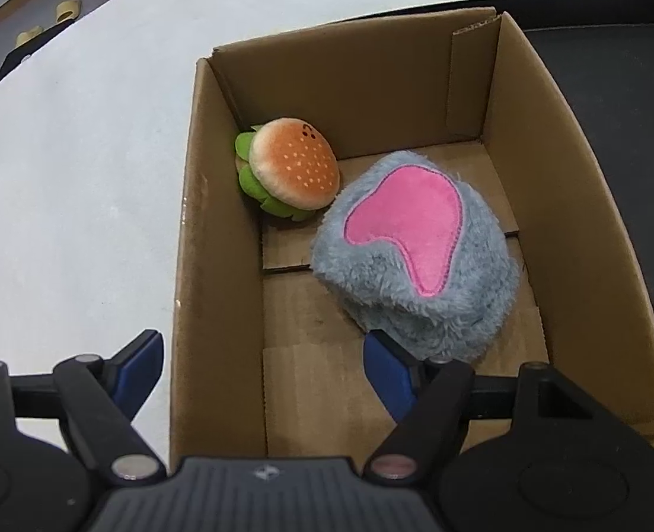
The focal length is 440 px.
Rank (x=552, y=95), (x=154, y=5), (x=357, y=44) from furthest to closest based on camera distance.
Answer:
(x=154, y=5) > (x=357, y=44) > (x=552, y=95)

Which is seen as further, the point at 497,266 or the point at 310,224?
the point at 310,224

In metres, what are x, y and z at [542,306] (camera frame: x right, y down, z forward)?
(0.106, 0.021, 0.197)

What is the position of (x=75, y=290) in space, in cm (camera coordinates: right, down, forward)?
(-17.5, 2.0, 27.3)

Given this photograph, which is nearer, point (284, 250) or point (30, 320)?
point (284, 250)

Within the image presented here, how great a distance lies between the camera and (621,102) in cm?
25.1

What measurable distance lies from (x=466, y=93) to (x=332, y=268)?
12.9 centimetres

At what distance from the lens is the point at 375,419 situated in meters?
0.195

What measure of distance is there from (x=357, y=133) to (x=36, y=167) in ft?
1.015

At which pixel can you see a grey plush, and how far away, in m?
(412, 264), 0.150 m

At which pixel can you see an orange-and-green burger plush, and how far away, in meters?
(287, 175), 0.207 meters

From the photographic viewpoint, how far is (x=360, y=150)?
253mm

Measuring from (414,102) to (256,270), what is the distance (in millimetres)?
122

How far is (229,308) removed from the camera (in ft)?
0.579

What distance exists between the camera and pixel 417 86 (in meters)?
0.213

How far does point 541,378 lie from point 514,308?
126 mm

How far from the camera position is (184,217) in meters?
0.151

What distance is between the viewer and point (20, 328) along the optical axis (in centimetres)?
26.8

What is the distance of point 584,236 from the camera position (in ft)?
0.489
